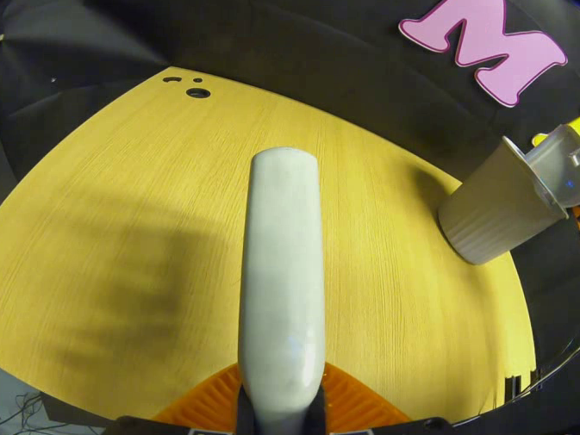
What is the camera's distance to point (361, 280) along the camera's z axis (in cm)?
35.8

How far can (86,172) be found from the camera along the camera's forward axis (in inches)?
11.83

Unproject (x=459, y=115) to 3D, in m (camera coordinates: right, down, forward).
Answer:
(0.411, -0.287, 0.535)

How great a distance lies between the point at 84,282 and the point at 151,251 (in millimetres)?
87

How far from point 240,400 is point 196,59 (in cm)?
72.6

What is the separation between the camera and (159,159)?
1.192 feet

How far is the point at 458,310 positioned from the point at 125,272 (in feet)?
1.680

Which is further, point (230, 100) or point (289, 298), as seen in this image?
point (230, 100)

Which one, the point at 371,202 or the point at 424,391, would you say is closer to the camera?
the point at 424,391

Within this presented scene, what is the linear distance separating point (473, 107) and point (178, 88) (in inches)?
26.42

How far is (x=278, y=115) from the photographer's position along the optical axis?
55.8 centimetres

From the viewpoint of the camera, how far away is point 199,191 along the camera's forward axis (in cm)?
35.3

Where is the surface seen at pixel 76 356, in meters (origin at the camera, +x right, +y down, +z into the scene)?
(-0.203, 0.145, 0.170)

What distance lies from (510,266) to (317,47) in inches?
31.58

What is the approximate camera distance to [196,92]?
51.8cm

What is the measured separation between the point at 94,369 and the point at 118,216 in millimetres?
200

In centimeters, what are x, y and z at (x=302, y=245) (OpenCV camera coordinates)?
(0.6, 1.4, 12.1)

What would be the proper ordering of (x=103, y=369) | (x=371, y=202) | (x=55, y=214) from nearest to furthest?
(x=103, y=369), (x=55, y=214), (x=371, y=202)

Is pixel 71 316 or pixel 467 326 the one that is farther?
pixel 467 326

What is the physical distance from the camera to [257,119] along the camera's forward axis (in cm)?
52.0

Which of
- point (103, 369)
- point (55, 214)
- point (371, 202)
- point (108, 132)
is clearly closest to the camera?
point (103, 369)

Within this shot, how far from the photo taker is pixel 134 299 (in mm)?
235

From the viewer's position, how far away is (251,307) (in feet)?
0.353
